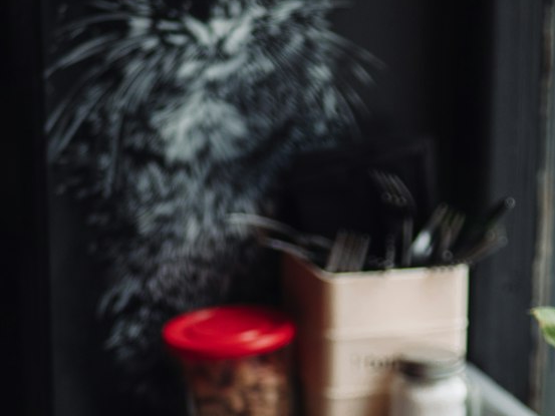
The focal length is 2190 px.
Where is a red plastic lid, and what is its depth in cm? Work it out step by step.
Position in the image: (229, 332)
Endpoints: (164, 336), (295, 328)
Size in the image = sqrt((295 - 164)^2 + (336 - 328)^2) = 131 px
Actual size: about 9.7 cm
Depth = focal length * actual size / size in the image = 2190 * 9.7 / 131 = 162.2 cm
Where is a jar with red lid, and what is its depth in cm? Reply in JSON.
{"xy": [235, 377], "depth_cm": 160.5}
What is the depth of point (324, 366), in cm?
163.3
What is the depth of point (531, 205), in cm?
172.6
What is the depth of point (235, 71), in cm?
162.1
